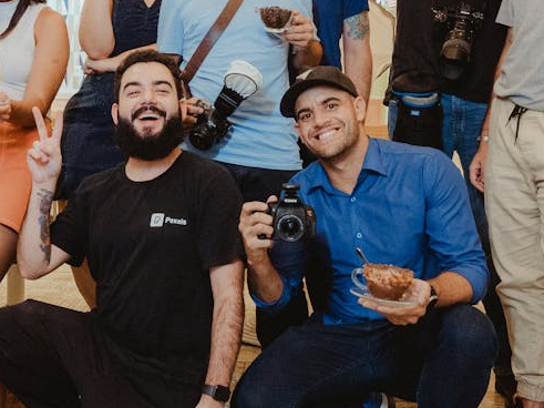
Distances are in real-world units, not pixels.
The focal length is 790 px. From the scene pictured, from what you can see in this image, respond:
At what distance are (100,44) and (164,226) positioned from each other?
0.77 metres

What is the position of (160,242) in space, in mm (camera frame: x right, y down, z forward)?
(-273, 93, 1919)

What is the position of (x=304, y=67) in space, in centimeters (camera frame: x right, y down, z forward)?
(9, -40, 229)

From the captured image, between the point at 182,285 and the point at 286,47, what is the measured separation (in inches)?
29.9

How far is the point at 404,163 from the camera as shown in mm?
2043

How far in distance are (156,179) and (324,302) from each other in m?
0.58

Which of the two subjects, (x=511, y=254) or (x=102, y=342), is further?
(x=511, y=254)

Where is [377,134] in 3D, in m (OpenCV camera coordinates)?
(0.58, -0.39, 4.49)

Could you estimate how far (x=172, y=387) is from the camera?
6.24 ft

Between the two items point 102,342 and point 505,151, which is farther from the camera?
point 505,151

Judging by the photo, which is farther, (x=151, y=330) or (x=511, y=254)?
(x=511, y=254)

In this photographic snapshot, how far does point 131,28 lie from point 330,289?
100 centimetres

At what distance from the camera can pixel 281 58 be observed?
7.31ft

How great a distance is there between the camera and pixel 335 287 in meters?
2.13

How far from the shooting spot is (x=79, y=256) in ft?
6.77

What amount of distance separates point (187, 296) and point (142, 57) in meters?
0.61

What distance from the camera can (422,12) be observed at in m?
2.49

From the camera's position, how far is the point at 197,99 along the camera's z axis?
2133 mm

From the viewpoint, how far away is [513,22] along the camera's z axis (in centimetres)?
231

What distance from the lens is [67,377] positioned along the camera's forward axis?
1986mm

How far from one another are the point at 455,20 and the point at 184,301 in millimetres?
1207
